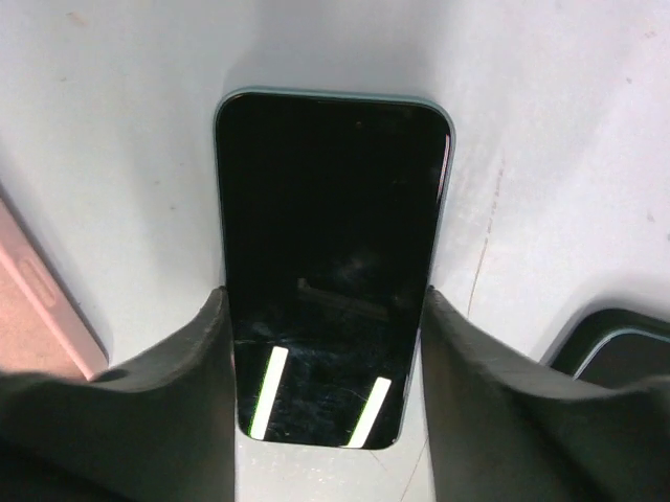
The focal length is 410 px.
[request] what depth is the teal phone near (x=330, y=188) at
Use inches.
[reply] Roughly 5.1 in.
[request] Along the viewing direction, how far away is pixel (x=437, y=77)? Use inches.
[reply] 4.8 in or so.
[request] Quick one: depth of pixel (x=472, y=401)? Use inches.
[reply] It's roughly 3.1 in from the lens.
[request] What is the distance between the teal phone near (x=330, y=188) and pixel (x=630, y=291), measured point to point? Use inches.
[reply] Just about 4.9 in.
